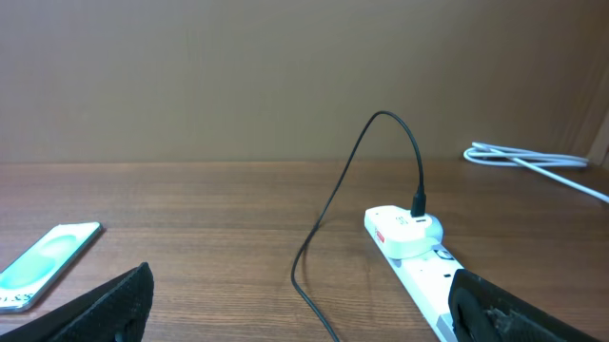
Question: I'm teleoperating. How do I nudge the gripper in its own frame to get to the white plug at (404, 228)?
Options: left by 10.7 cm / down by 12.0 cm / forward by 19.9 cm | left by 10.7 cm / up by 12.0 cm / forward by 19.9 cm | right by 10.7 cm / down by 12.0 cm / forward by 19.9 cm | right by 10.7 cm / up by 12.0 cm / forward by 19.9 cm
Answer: right by 10.7 cm / down by 12.0 cm / forward by 19.9 cm

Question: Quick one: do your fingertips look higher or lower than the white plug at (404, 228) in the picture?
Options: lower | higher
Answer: lower

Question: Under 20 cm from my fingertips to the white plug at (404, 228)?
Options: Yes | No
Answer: No

